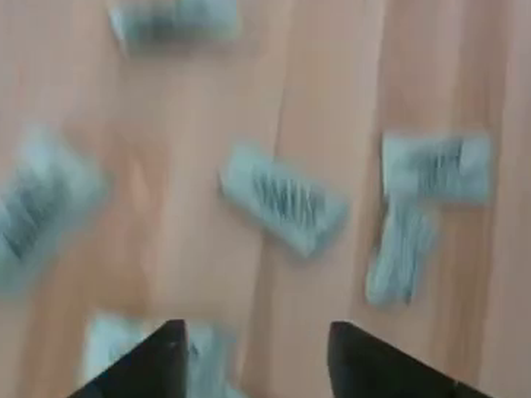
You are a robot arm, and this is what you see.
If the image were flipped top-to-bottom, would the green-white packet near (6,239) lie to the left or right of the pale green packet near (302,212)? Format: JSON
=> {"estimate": "left"}
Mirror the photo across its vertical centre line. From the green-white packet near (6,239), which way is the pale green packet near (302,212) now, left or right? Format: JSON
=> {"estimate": "left"}
